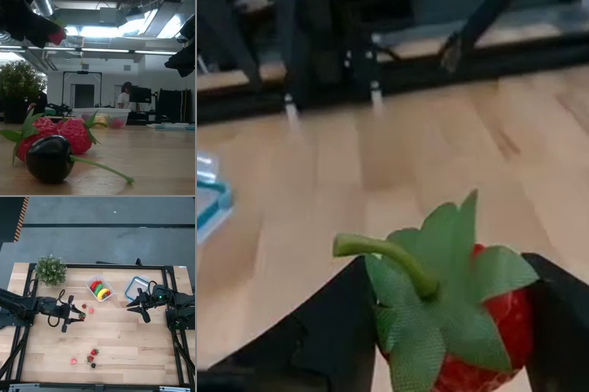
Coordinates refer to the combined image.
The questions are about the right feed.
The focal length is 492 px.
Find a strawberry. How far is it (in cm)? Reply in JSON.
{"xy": [464, 324], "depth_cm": 8.4}
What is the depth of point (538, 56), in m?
0.644
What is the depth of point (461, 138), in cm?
52.5
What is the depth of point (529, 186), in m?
0.445
